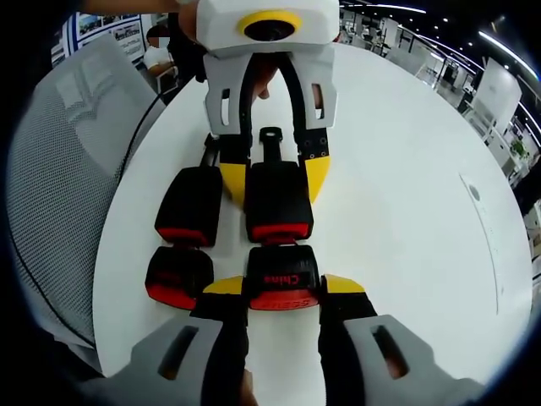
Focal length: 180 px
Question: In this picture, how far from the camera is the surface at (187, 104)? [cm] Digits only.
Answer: 30.3

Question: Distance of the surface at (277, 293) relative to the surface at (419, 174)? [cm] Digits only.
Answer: 26.1

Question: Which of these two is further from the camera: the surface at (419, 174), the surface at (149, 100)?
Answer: surface at (149, 100)

